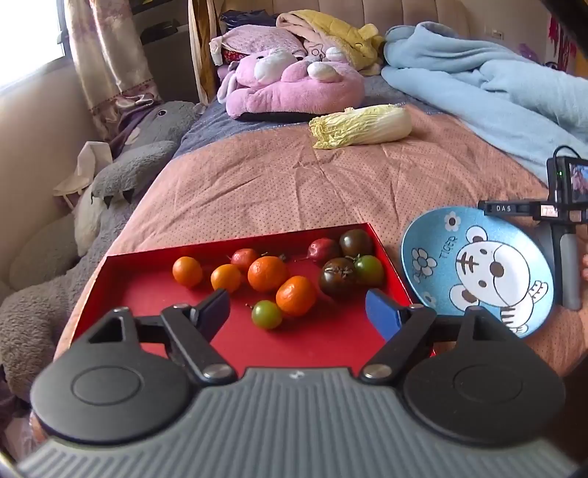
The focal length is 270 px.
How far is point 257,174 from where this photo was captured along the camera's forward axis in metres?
0.462

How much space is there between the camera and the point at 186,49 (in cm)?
124.0

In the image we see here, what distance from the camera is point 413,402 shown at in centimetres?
4.5

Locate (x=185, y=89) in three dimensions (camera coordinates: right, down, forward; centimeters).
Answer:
(-65.1, -79.4, 134.2)

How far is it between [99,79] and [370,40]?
140.5cm

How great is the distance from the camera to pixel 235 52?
3.452ft

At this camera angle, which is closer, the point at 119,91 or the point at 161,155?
the point at 161,155

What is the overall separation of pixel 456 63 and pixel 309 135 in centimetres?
55.4

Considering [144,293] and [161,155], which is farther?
[161,155]

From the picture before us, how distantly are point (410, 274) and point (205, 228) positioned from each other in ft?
0.903

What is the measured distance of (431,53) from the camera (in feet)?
2.250

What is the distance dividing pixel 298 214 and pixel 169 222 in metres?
0.202

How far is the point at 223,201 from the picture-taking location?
1.372 feet

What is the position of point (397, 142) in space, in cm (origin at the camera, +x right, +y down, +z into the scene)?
(19.3, -16.3, 48.7)

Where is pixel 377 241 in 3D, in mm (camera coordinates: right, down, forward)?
(85, 16, 282)

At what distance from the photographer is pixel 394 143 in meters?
0.482

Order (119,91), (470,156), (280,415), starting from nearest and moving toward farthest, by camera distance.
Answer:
1. (280,415)
2. (470,156)
3. (119,91)

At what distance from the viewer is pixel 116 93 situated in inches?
43.40

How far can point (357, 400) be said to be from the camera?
0.049m

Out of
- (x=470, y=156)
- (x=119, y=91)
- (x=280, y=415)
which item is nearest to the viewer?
(x=280, y=415)

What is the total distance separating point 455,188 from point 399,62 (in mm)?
725

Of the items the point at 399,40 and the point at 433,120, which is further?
the point at 399,40

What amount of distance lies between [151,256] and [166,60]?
1.524m
